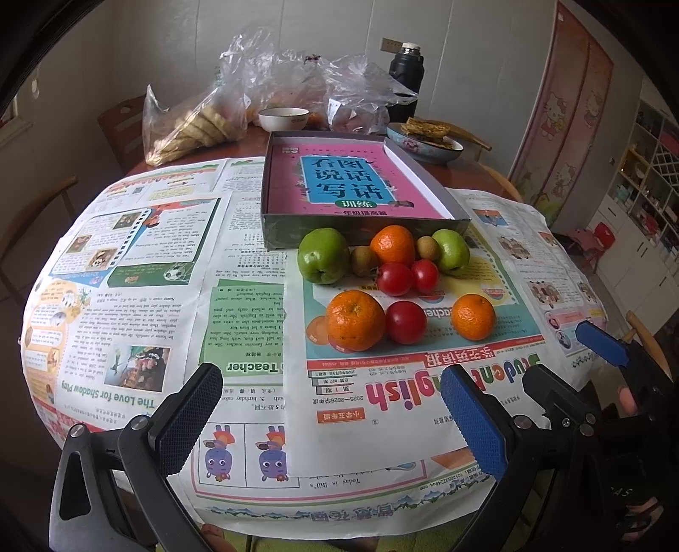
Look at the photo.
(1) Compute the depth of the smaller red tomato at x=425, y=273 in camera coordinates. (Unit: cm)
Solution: It's about 21.7 cm away.
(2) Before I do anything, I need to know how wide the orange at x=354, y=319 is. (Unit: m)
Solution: About 0.040 m across.
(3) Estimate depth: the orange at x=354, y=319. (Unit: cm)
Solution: The depth is 16.7 cm.
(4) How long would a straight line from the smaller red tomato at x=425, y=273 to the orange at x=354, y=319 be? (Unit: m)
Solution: That's roughly 0.089 m.
